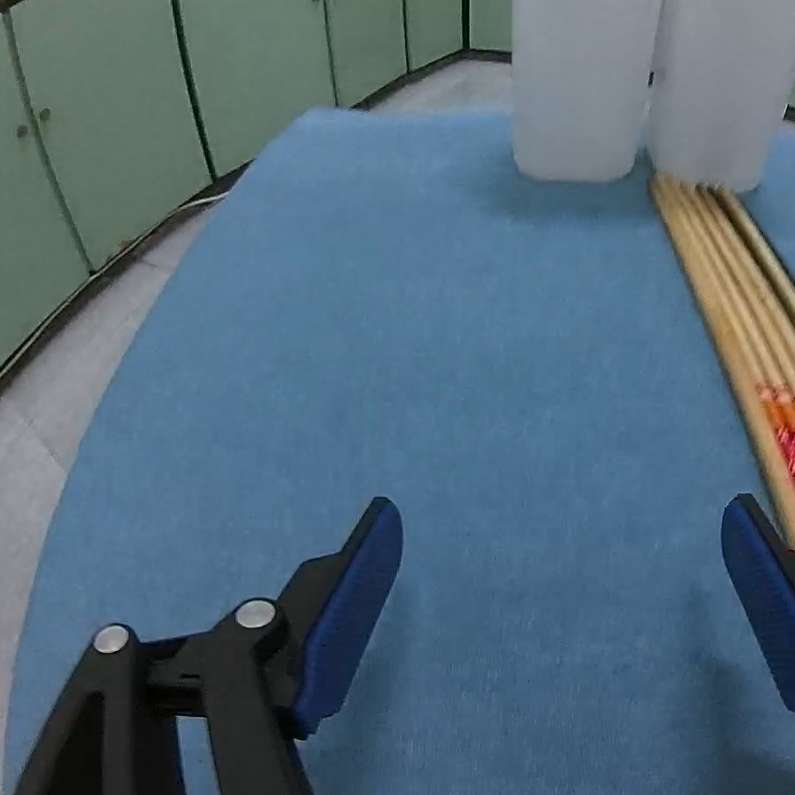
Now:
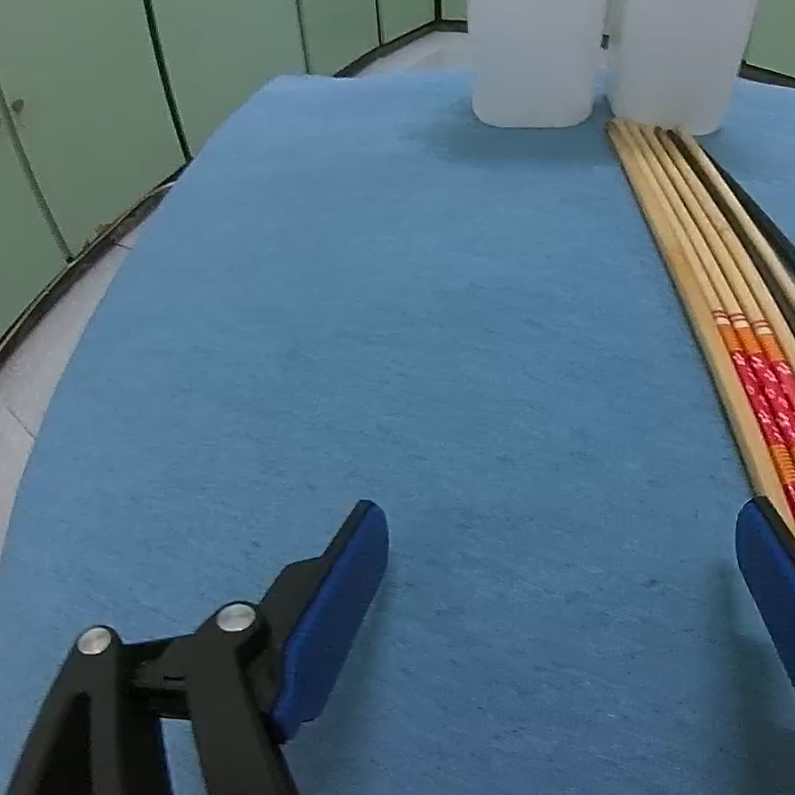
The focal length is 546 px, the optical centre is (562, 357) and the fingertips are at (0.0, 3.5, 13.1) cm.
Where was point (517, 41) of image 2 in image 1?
[561, 93]
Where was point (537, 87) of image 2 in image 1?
[580, 140]
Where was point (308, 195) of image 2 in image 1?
[349, 240]
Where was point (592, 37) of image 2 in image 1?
[635, 91]
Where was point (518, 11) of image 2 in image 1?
[564, 62]
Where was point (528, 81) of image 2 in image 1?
[571, 133]
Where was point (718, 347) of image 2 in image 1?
[759, 421]
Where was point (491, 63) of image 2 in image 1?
[534, 114]
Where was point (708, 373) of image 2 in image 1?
[749, 446]
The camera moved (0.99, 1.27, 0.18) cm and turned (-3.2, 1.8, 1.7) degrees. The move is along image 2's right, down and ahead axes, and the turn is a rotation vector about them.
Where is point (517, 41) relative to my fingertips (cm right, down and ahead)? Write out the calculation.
Match in image 1: (561, 93)
Lens distortion: too large to triangulate
Depth ≈ 22.8 cm
Right of the camera ≈ -2.2 cm
Down from the camera ≈ -15.1 cm
From the fingertips = (right, down, depth) - fingertips = (-2.2, -15.1, 22.8) - (0.0, 3.5, 13.1) = (-2.2, -18.6, 9.7) cm
If I closed now, would that point be between the fingertips? no
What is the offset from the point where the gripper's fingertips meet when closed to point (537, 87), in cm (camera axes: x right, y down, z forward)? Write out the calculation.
Match in image 1: (580, 140)
Lens distortion: too large to triangulate
Depth ≈ 25.1 cm
Right of the camera ≈ -1.3 cm
Down from the camera ≈ -13.6 cm
From the fingertips = (right, down, depth) - fingertips = (-1.3, -13.6, 25.1) - (0.0, 3.5, 13.1) = (-1.3, -17.1, 12.0) cm
If I closed now, would that point be between the fingertips? no
